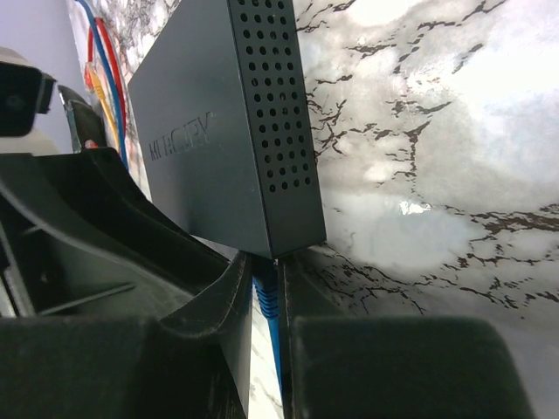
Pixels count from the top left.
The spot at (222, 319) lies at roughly 7.6 cm from the camera.
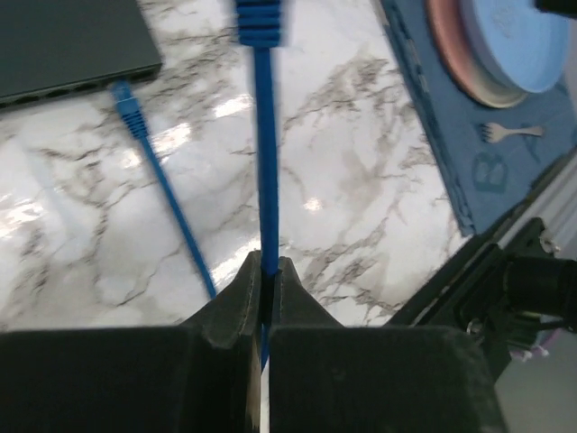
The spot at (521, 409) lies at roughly 42.5 cm from the camera.
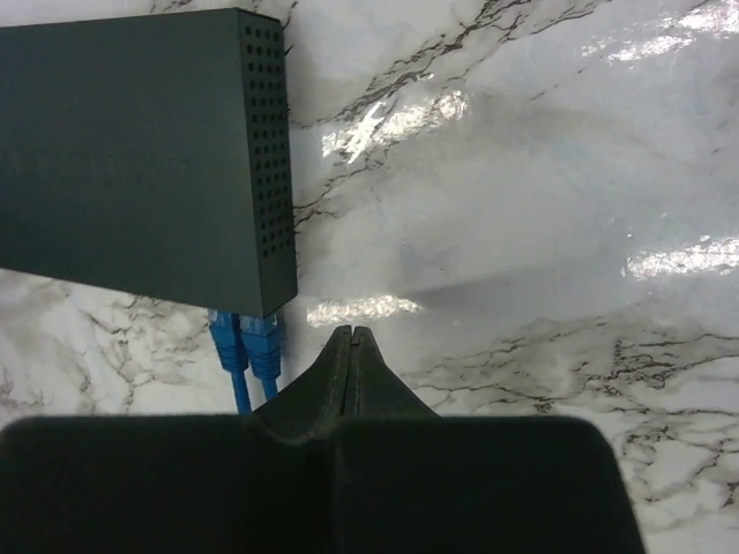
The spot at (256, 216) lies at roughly 15.2 cm from the camera.
